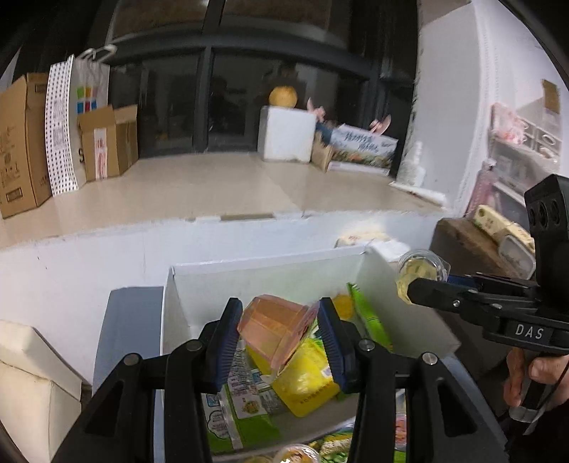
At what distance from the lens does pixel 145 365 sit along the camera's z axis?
6.4cm

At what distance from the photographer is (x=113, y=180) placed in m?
0.452

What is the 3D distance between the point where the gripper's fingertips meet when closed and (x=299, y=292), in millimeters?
193

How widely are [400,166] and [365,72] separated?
1.571 feet

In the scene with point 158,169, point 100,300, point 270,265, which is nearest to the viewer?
point 270,265

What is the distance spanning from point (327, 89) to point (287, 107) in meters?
0.302

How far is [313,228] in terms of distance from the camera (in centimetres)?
39.3

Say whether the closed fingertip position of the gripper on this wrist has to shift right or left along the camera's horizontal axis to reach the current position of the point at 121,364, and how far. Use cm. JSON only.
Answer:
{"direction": "left", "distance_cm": 6.0}

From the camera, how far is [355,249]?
1.034 feet

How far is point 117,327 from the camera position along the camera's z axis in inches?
10.31

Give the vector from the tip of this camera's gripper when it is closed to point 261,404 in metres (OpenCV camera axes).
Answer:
(-0.020, 0.137, 0.062)

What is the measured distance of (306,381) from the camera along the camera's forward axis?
0.223 m

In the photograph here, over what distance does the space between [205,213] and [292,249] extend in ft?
0.556

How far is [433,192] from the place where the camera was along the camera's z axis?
0.568 meters

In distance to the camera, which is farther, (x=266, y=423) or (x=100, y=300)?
(x=100, y=300)

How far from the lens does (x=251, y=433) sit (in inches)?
6.56

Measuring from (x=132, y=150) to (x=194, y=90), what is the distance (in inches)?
12.07

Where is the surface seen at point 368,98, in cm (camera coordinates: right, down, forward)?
(40.7, -68.3, 77.6)

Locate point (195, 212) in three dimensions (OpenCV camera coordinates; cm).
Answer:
(-13.8, -5.5, 33.2)

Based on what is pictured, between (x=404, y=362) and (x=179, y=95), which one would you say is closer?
(x=404, y=362)

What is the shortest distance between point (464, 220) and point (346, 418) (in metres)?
0.722

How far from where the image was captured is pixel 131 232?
0.283 m

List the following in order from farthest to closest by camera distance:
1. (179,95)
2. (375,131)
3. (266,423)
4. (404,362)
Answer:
(375,131)
(179,95)
(266,423)
(404,362)

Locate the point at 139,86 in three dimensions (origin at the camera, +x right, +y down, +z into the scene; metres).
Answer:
(-0.516, -0.586, 0.512)

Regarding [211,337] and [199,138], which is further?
[199,138]

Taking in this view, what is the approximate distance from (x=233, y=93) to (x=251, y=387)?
0.870 m

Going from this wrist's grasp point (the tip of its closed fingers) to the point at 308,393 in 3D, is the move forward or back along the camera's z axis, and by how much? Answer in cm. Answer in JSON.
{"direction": "forward", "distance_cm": 8.2}
